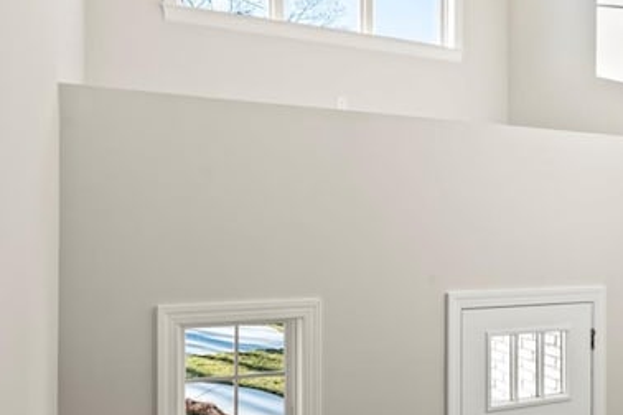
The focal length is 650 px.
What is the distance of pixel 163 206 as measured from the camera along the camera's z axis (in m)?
2.67

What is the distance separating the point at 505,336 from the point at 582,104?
73.3 inches

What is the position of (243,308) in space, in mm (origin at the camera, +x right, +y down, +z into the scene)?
(-297, 436, 2804)

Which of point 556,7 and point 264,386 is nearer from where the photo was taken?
point 264,386

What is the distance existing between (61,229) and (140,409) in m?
0.79

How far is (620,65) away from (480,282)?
188 centimetres

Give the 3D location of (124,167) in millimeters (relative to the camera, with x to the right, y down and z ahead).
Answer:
(-763, -166, 2600)

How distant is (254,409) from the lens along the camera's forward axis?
2.98 metres

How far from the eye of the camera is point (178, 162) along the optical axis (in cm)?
270

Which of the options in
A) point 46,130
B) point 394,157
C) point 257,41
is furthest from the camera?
point 257,41

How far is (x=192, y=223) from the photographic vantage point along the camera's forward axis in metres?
2.72

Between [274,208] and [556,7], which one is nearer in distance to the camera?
[274,208]

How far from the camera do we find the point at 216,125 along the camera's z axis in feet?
9.09

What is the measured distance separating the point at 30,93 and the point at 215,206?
4.15ft

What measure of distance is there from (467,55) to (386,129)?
211cm

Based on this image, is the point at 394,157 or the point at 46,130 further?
the point at 394,157

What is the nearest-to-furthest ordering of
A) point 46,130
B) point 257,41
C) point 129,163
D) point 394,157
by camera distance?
point 46,130, point 129,163, point 394,157, point 257,41

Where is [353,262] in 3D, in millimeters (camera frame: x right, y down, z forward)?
(196, 257, 3061)

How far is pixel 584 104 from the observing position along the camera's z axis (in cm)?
442

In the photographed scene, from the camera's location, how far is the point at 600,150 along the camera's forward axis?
3.78 meters

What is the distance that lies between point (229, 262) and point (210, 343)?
0.43 metres

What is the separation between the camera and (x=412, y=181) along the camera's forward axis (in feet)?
10.6

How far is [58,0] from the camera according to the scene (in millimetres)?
2158
